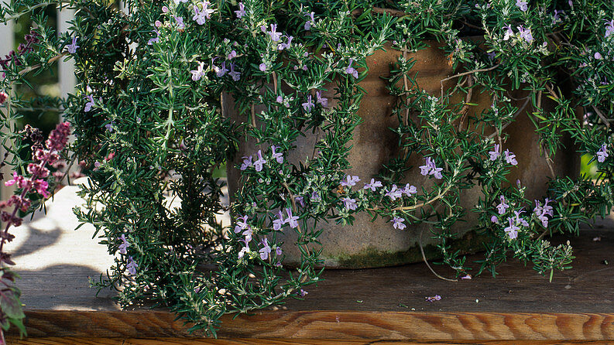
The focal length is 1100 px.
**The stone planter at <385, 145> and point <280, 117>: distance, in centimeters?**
About 12.1 cm.

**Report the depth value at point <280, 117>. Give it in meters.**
It's roughly 0.983 m from the lens.

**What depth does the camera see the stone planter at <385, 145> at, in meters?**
Around 1.055 m.

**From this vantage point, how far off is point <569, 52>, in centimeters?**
Approximately 106.0 cm.

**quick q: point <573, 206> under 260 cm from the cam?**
Yes

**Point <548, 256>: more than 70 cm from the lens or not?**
Yes

